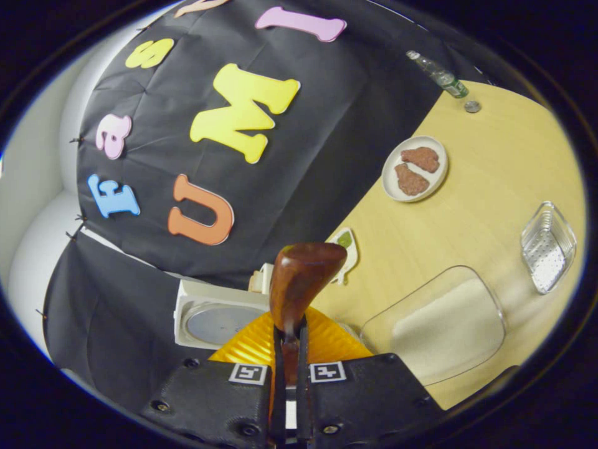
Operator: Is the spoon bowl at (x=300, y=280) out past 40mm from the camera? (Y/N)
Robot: Y
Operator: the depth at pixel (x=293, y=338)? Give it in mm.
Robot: ~107mm
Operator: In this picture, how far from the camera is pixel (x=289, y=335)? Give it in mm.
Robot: ~107mm
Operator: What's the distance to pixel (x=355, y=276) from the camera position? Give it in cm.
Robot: ~52.2cm
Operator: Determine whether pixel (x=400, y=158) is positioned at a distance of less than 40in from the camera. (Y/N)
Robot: Y
